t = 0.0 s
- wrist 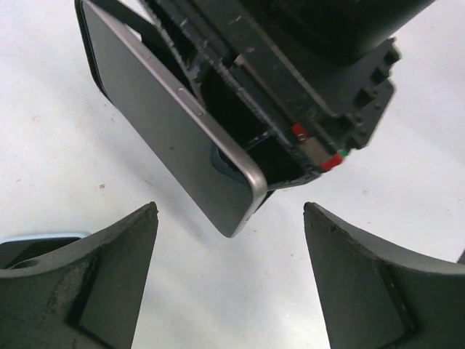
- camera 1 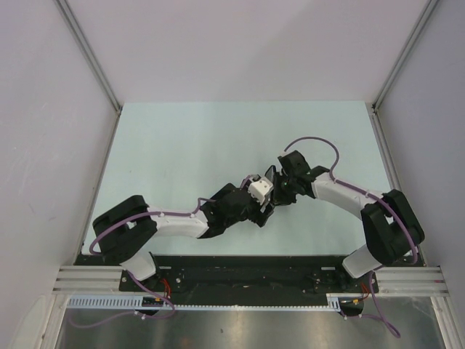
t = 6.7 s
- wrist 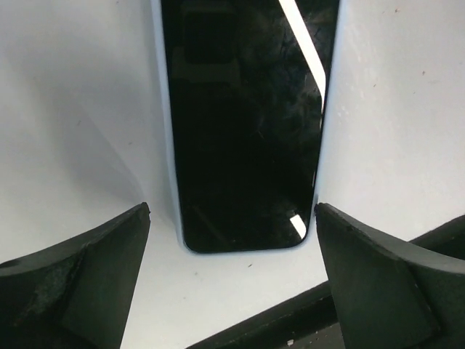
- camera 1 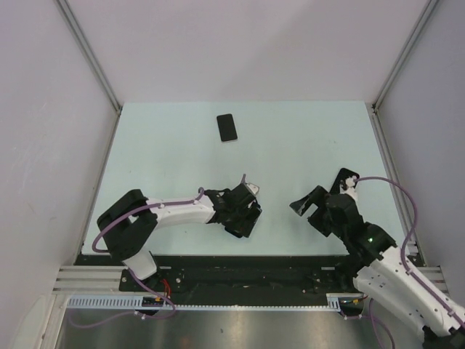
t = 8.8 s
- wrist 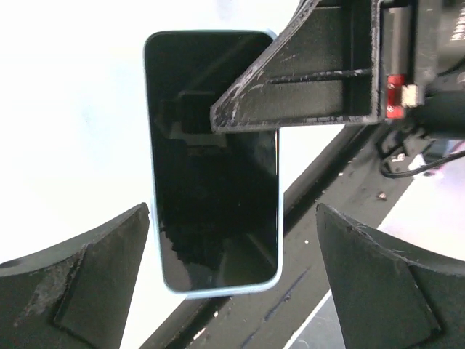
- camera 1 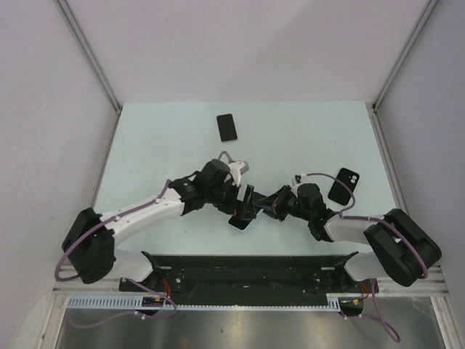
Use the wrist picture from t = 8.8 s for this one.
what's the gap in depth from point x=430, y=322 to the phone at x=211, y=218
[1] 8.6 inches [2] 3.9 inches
2
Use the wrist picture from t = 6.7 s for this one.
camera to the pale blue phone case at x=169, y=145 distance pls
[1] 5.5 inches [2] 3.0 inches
1
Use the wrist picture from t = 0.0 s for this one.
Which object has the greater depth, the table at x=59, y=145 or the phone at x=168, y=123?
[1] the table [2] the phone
1
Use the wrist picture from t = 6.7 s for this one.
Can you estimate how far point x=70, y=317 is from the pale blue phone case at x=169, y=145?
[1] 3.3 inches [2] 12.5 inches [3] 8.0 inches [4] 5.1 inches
1
